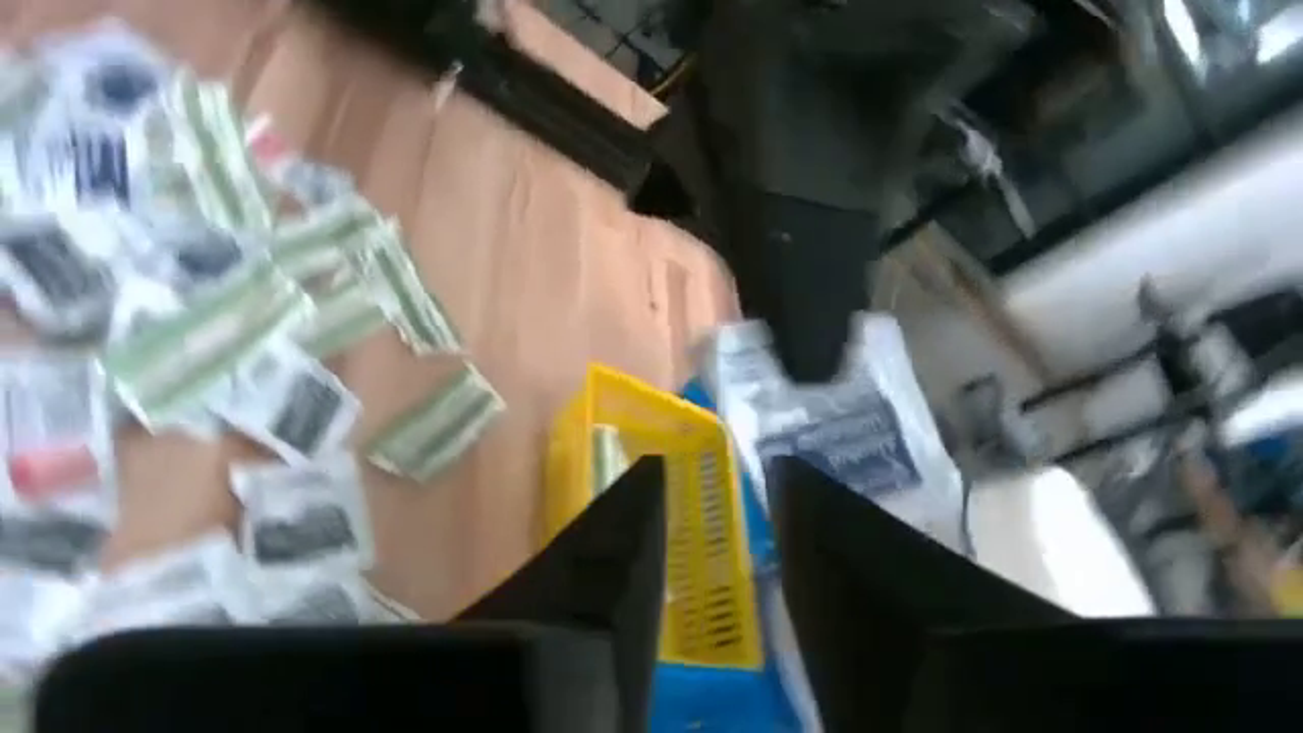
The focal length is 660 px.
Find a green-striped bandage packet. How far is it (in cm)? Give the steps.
Location: (422, 440)
Opposite edges: (418, 406), (458, 458)
Span in pixels = √((458 - 418)² + (458 - 406)²) = 66 px
True span ≈ 3.3 cm
Distance from the camera = focal length × true span / span in pixels = 660 × 3.3 / 66 = 33.0 cm
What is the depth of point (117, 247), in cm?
27.1
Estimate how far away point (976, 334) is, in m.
4.105
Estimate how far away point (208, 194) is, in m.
0.309
